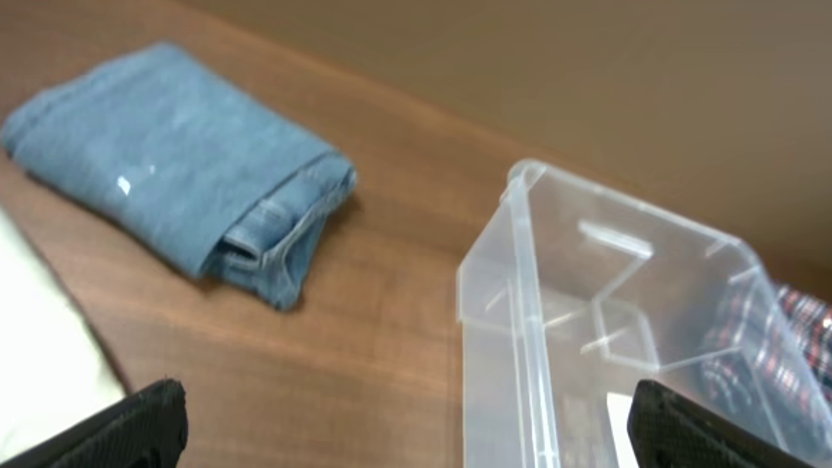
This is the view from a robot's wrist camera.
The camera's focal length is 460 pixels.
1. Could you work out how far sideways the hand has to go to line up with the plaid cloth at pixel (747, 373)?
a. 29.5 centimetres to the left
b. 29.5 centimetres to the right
b
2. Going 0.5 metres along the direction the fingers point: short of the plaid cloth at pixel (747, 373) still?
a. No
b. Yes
a
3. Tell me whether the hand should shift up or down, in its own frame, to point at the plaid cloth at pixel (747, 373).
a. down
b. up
a
